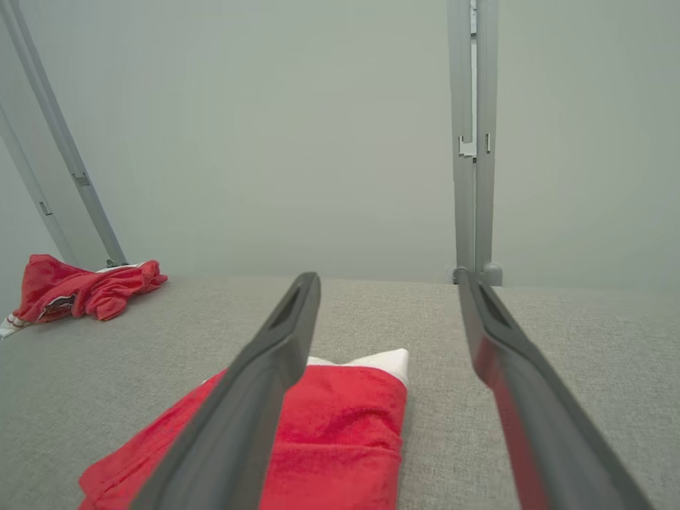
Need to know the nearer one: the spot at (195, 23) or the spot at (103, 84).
spot at (195, 23)
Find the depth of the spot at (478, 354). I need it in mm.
84
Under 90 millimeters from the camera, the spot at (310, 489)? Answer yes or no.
No.
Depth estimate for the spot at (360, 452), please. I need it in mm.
201
